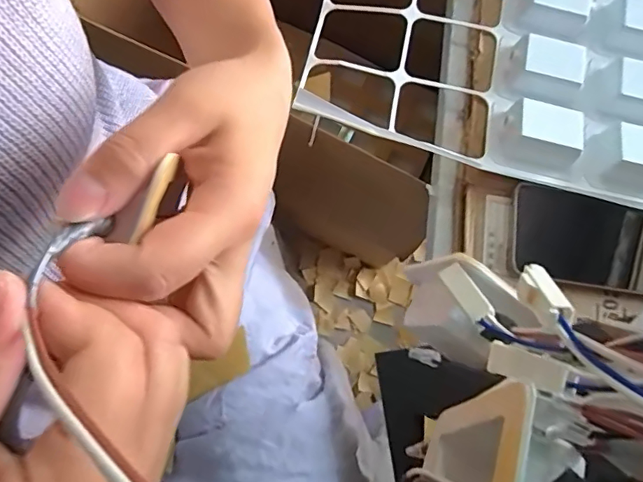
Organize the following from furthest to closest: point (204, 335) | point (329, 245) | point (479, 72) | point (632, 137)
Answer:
point (329, 245)
point (479, 72)
point (632, 137)
point (204, 335)

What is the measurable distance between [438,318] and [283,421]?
0.19m

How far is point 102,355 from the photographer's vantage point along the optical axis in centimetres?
16.1

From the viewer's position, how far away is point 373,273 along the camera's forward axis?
1029mm

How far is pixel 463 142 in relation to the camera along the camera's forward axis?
450 mm

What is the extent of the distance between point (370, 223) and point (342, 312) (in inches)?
13.40

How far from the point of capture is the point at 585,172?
0.42 metres

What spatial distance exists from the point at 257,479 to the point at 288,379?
0.07 metres

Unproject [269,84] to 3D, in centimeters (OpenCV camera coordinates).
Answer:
(-2.4, -7.2, 23.2)

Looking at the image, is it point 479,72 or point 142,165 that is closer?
point 142,165

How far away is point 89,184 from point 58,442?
83mm

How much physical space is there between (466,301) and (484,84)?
29.4cm

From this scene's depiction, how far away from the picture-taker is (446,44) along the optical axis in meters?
0.48

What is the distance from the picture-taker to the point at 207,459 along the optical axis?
1.257 ft

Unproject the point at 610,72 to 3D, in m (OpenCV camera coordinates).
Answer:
(0.262, -0.153, 0.458)

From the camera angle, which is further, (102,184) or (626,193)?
(626,193)

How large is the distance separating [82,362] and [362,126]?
0.984ft

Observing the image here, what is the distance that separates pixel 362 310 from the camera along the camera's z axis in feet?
3.36

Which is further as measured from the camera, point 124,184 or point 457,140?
point 457,140

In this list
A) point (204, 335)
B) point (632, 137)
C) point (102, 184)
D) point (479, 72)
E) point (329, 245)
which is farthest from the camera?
point (329, 245)

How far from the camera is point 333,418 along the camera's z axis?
1.330 ft

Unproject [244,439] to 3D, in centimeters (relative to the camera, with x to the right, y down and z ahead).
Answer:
(-5.4, 13.8, 37.9)

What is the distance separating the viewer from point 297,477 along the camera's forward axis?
381mm
